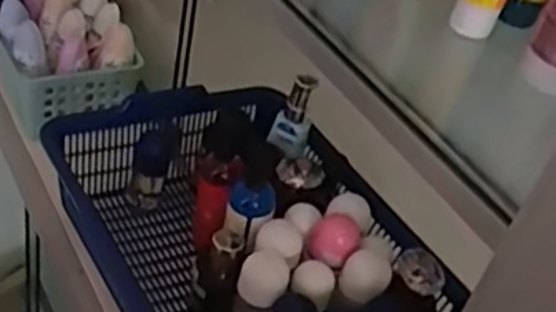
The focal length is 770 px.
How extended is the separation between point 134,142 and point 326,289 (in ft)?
0.790

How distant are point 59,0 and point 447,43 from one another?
0.422m

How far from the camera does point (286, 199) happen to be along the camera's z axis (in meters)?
0.701

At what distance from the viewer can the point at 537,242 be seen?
1.343ft

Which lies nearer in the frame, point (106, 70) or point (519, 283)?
point (519, 283)

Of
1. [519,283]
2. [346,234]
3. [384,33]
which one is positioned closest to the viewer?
[519,283]

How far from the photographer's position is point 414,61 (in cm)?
71.4

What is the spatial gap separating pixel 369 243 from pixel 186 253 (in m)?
0.179

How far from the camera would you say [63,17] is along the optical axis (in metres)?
0.821

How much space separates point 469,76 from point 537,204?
29.2 centimetres

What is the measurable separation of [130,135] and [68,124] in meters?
0.063

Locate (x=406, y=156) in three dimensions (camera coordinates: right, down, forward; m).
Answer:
(0.120, 0.001, 0.753)

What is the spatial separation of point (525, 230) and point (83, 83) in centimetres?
50.5

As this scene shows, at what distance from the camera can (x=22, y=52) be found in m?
0.770

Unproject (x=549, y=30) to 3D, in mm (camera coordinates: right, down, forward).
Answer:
(190, -87, 587)

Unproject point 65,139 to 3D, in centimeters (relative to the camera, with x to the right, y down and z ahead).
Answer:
(-19.5, -1.6, 69.3)

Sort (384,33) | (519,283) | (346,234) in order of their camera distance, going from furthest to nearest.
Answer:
(384,33) > (346,234) > (519,283)

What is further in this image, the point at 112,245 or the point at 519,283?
the point at 112,245

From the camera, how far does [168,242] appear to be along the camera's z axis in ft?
2.436

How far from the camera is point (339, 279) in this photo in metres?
0.632

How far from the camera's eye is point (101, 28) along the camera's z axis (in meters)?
0.843

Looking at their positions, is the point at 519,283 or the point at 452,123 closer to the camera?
the point at 519,283

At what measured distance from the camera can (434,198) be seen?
2.469 feet
